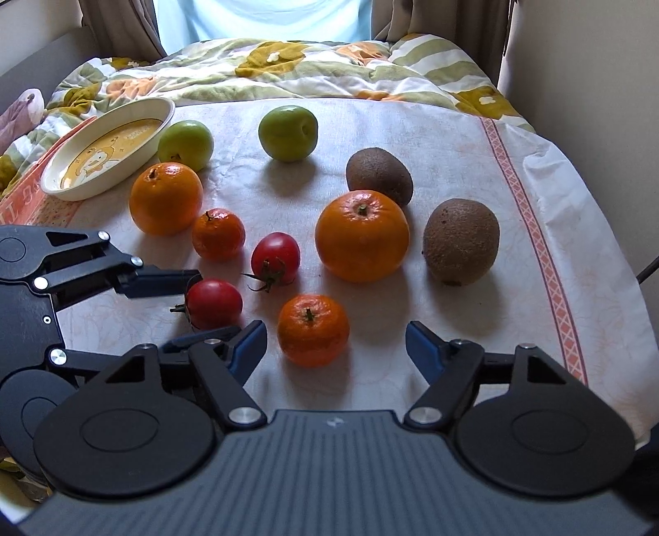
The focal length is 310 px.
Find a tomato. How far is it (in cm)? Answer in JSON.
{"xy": [275, 257], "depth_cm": 18.0}
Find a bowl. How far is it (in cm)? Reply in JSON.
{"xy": [106, 151], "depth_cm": 30.4}
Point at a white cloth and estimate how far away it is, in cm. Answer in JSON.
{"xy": [454, 155], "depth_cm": 28.7}
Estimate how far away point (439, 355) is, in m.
0.098
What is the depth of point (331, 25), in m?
1.203
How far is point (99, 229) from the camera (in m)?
0.228
